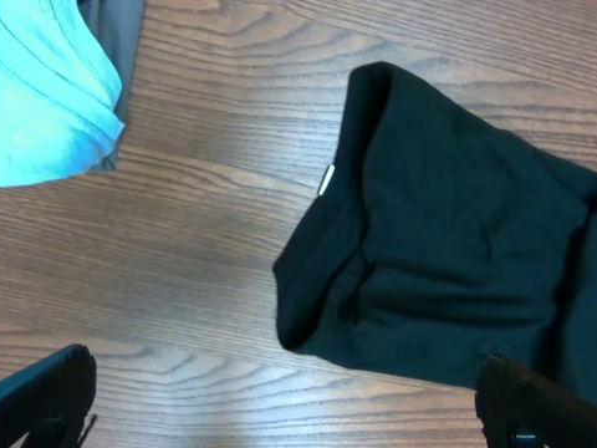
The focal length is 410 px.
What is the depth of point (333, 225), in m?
0.332
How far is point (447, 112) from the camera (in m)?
0.313
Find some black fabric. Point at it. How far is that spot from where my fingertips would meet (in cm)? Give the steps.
Where the fingertips would meet: pixel (284, 368), depth ≈ 9.5 cm
Black fabric: pixel (474, 250), depth ≈ 33.6 cm
Forward = object depth − fingertip depth = 33.6 − 9.5 = 24.1 cm
Right of the fingertips ≈ 15.6 cm
Down from the fingertips ≈ -1.2 cm
Straight-line distance = √(forward² + right² + down²) = √(24.1² + 15.6² + (-1.2)²) = 28.7 cm
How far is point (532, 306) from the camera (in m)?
0.347
